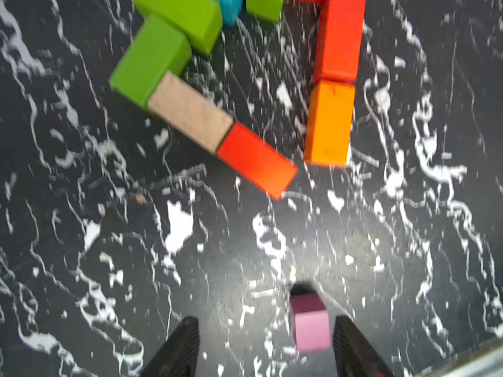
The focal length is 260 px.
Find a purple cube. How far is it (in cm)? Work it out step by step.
Pixel: (310, 316)
Endpoints: (291, 325), (329, 318)
Size in pixels = √((329 - 291)² + (325 - 318)²) = 39 px
Physical size ≈ 3.1 cm
Depth = focal length × physical size / size in pixels = 260 × 3.1 / 39 = 20.7 cm
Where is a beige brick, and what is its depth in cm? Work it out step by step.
Pixel: (181, 105)
Endpoints: (157, 88), (225, 137)
Size in pixels = √((225 - 157)² + (137 - 88)²) = 84 px
Physical size ≈ 5.9 cm
Depth = focal length × physical size / size in pixels = 260 × 5.9 / 84 = 18.3 cm
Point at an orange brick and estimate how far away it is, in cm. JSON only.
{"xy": [333, 96], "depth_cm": 19.9}
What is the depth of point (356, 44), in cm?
19.8
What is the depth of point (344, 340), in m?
0.084
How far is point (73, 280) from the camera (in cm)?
21.9
